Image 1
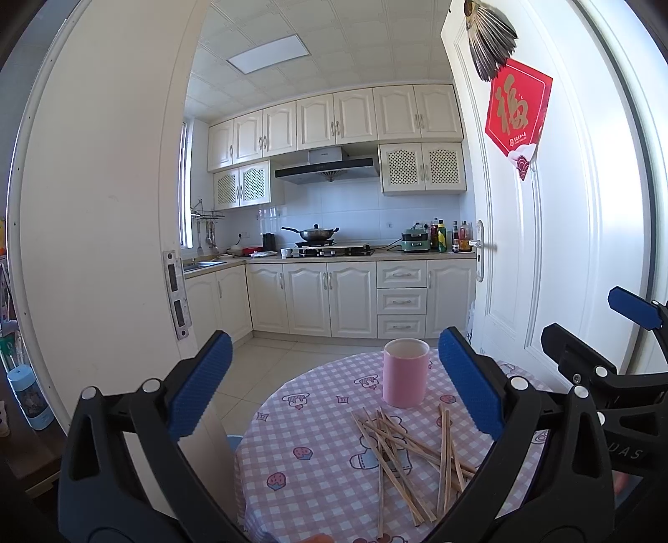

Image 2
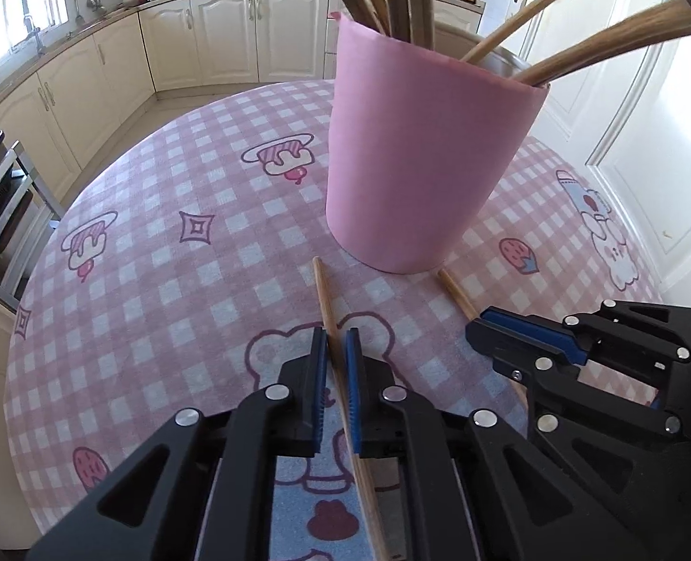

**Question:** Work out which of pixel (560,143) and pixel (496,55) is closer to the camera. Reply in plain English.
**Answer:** That's pixel (496,55).

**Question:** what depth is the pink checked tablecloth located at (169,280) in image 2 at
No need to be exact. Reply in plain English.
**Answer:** It's about 0.13 metres away.

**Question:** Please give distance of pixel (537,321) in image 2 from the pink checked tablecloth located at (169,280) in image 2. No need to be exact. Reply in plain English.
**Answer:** 0.18 metres or so.

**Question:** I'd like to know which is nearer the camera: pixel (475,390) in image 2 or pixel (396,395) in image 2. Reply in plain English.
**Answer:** Pixel (396,395) in image 2 is closer.

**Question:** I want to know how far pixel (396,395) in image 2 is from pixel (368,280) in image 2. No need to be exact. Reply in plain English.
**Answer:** About 0.07 metres apart.

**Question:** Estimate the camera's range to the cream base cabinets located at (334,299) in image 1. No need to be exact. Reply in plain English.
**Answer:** 2.13 metres, roughly.

